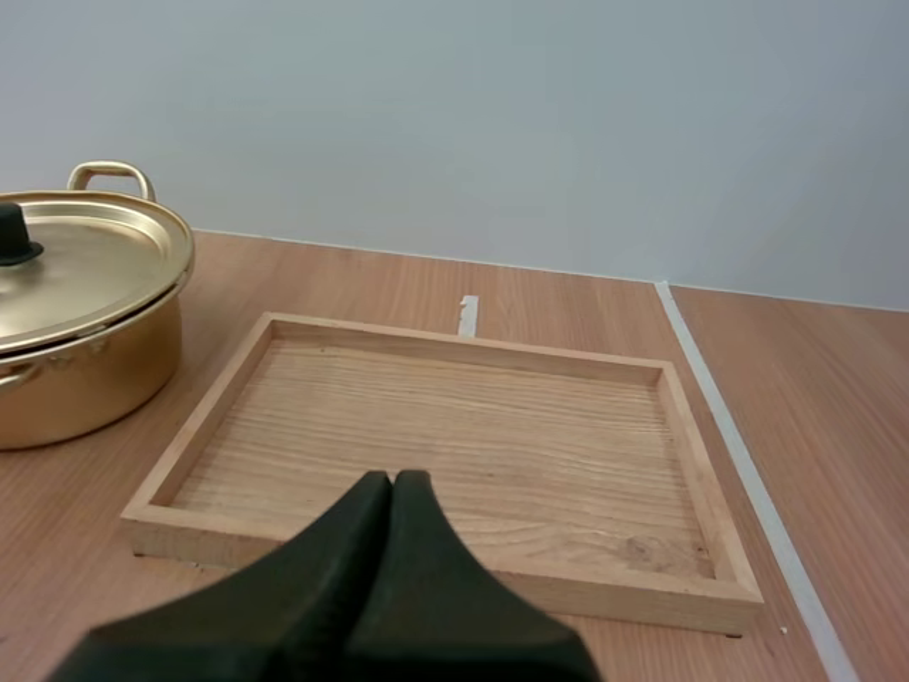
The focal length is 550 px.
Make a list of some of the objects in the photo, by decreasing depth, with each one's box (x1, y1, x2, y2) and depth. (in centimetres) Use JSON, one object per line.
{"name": "wooden tray", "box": [124, 314, 761, 634], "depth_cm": 27.8}
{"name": "gold pot with lid", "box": [0, 161, 195, 449], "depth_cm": 26.9}

